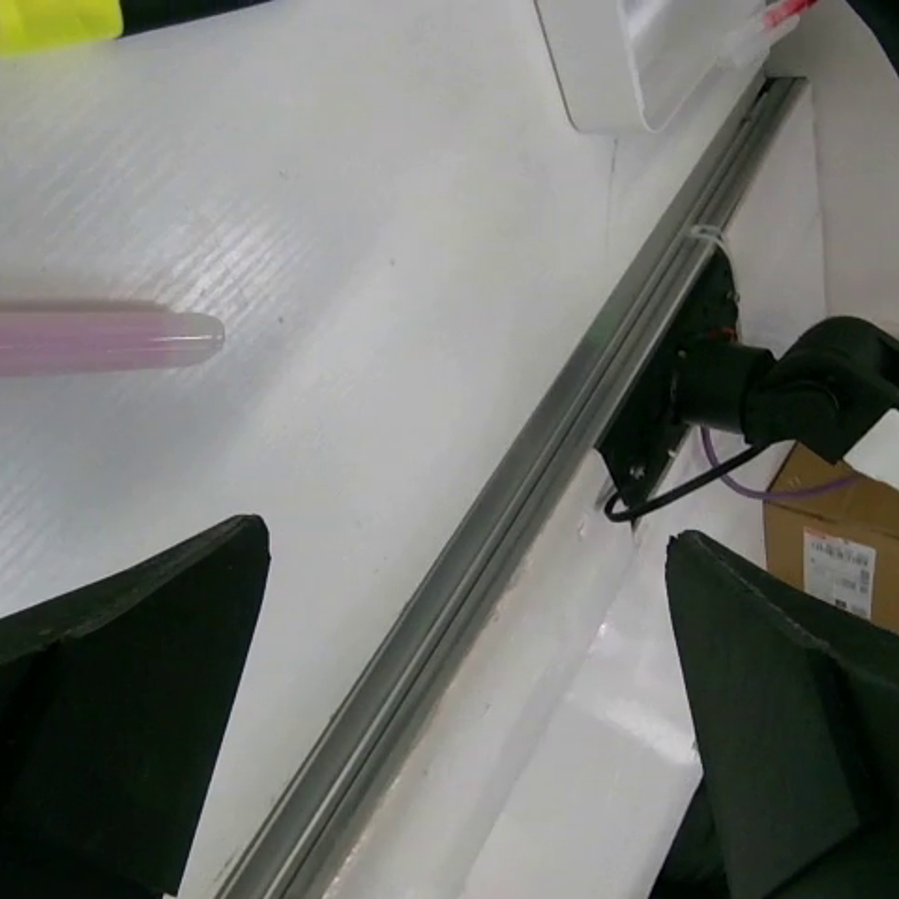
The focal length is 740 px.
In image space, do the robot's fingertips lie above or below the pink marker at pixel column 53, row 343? Below
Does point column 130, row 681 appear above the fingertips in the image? No
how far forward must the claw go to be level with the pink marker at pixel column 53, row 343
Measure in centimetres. About 6.8 cm
